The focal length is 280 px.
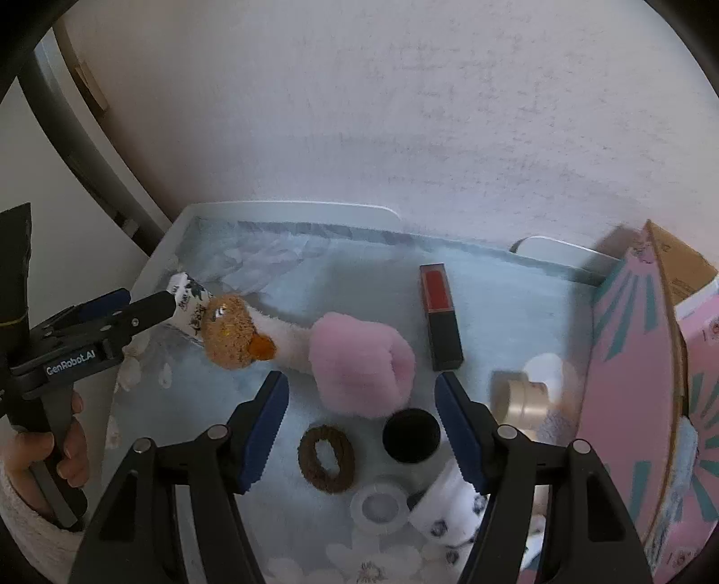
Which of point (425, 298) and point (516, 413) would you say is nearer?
point (516, 413)

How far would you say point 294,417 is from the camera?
0.207 m

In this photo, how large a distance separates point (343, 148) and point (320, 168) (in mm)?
34

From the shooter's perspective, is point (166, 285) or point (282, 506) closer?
point (282, 506)

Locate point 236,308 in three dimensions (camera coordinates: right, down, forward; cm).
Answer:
(-9.9, 0.3, 20.5)

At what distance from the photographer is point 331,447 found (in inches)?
7.46

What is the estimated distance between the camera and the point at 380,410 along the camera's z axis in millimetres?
163

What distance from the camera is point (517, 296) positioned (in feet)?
0.734

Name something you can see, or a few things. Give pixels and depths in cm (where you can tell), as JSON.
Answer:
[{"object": "pink cardboard box", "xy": [638, 382]}, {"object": "white patterned sock", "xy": [450, 508], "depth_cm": 12.7}, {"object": "brown hair tie", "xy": [327, 459]}, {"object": "black cap", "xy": [411, 435], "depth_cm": 15.8}, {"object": "red lipstick", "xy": [441, 315], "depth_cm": 20.7}, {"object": "clear tape roll", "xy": [380, 506]}]

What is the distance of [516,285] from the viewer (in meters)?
0.229

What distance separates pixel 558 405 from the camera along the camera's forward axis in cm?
17.4

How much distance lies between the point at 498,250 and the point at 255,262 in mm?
254

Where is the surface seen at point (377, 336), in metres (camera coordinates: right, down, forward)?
(0.010, 0.018, 0.156)

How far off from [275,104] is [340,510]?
12.31 inches

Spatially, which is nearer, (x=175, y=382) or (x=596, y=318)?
(x=596, y=318)

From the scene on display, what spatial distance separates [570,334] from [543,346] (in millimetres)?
34

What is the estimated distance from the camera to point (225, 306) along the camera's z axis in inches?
8.10

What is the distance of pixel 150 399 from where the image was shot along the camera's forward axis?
0.230 m
